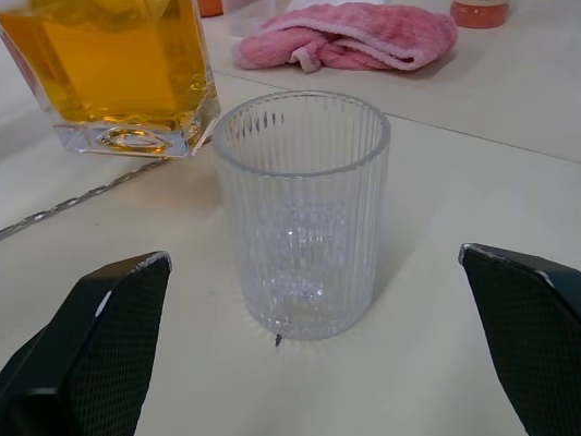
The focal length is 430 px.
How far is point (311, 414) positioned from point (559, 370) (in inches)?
4.95

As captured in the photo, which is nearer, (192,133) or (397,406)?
(397,406)

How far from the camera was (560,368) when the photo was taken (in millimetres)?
69

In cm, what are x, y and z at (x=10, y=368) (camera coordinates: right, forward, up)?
(-4.0, 5.8, -2.1)

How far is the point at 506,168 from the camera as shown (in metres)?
0.294

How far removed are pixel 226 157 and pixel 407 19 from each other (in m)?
0.342

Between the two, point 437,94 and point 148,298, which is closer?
point 148,298

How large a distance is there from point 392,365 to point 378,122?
106 mm

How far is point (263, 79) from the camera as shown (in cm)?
43.9

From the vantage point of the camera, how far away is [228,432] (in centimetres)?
17.1

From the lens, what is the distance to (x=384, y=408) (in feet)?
0.577

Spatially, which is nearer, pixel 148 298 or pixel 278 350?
pixel 148 298

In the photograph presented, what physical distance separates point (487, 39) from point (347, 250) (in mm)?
420

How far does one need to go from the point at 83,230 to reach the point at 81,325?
0.234 metres

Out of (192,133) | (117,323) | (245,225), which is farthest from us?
(192,133)

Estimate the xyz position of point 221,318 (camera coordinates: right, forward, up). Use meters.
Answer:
(-0.035, 0.217, -0.052)

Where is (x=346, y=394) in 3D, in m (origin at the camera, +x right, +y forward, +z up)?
(0.024, 0.182, -0.076)

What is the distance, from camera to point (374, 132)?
17.4 centimetres

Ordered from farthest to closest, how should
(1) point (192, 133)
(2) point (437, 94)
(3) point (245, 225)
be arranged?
(2) point (437, 94)
(1) point (192, 133)
(3) point (245, 225)

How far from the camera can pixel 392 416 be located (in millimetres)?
173

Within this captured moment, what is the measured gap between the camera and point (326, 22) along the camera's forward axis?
0.424 m

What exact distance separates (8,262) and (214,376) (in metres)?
0.157

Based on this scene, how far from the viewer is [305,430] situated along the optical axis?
171mm
